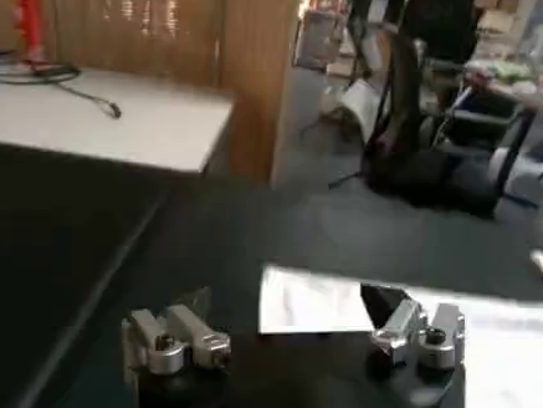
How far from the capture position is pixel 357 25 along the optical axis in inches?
136.13

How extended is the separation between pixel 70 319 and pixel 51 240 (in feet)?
0.431

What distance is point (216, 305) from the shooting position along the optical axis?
406 mm

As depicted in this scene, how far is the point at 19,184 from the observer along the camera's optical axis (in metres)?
0.554

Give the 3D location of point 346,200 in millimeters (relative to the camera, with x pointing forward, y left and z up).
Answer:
(635, -115, 5)

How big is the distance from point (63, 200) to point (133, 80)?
29.60 inches

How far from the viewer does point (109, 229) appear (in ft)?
1.608

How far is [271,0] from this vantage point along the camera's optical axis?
99.9 centimetres

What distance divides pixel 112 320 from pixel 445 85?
2.352 meters

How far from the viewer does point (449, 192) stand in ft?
5.424

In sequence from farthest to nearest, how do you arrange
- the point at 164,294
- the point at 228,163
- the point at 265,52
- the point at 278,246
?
the point at 228,163 → the point at 265,52 → the point at 278,246 → the point at 164,294

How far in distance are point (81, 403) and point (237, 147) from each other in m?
0.992

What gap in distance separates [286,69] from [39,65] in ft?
2.350

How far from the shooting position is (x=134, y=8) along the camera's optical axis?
122.4 centimetres

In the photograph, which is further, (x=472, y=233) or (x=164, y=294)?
(x=472, y=233)

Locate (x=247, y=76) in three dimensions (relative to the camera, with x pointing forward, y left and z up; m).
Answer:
(1.154, 0.067, 0.361)

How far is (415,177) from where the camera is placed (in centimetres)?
165.9

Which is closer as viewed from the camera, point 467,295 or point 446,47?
point 467,295

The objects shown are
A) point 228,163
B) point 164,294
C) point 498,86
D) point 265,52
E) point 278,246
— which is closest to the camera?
point 164,294

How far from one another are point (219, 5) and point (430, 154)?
39.15 inches

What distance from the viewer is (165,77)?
4.099 feet

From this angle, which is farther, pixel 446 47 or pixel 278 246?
pixel 446 47

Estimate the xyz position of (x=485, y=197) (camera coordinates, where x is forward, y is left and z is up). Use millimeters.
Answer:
(1678, -875, 28)
